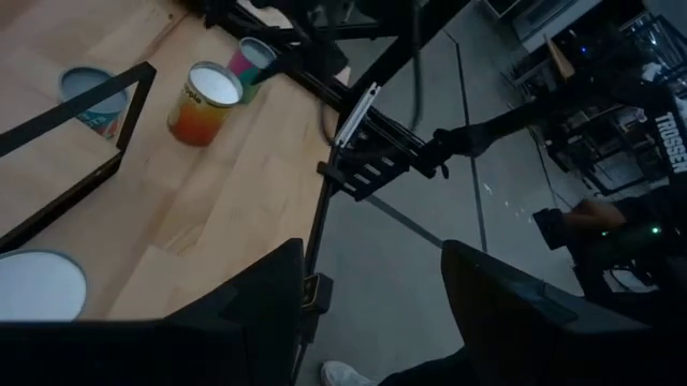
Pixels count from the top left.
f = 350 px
the surface at (222, 44) depth: 63 cm
camera distance the surface at (373, 263) minus the surface at (330, 341): 37 cm
distance from camera to the surface at (498, 64): 579 cm
camera range to the surface at (85, 248): 36 cm
measured distance the surface at (222, 44) to the surface at (66, 313): 52 cm
the surface at (66, 313) depth: 25 cm
